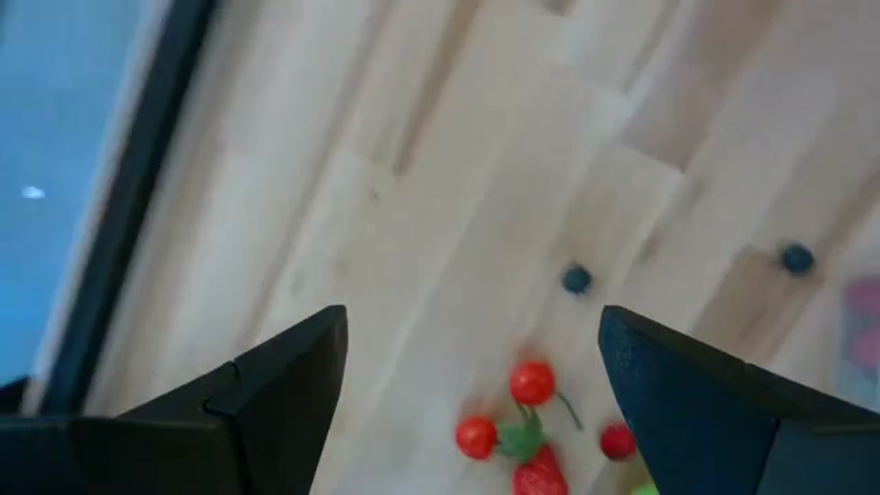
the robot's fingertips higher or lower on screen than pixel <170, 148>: lower
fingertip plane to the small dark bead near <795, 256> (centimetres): 11.1
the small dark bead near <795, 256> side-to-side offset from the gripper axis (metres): right: 0.166
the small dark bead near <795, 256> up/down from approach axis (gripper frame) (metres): down: 0.022
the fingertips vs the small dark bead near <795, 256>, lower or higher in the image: lower
